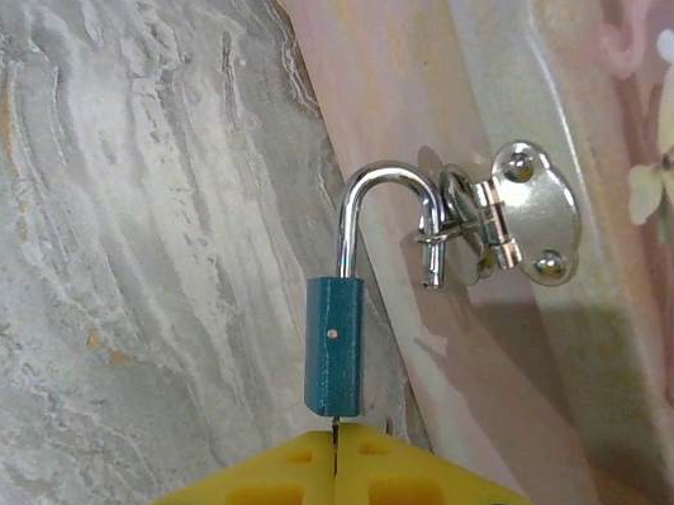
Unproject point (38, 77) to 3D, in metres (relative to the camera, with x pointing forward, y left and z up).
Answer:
(0.120, 0.073, 0.043)

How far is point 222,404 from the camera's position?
5.20 inches

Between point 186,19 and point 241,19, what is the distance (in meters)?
0.015

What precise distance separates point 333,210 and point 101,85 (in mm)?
69

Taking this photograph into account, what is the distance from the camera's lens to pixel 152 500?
0.125 m

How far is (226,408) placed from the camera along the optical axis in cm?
13.2

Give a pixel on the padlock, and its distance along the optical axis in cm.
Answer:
(336, 363), 8.5 cm

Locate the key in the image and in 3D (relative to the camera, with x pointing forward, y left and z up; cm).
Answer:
(336, 430), at (8.7, 0.0, -3.2)

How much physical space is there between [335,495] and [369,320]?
0.084 meters

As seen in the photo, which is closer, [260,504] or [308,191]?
[260,504]

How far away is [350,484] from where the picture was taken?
69 mm

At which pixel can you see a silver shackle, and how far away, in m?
(388, 168), 0.090 m

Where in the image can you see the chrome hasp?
(517, 214)

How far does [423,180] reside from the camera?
3.53 inches

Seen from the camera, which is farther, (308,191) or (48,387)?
(308,191)

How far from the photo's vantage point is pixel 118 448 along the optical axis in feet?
0.402

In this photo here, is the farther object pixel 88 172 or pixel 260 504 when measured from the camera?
pixel 88 172

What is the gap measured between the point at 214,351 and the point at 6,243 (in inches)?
2.23

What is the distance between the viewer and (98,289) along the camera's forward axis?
0.123m

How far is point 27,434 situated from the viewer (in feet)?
0.379

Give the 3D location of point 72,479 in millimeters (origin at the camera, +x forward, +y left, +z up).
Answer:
(119, 65, -56)
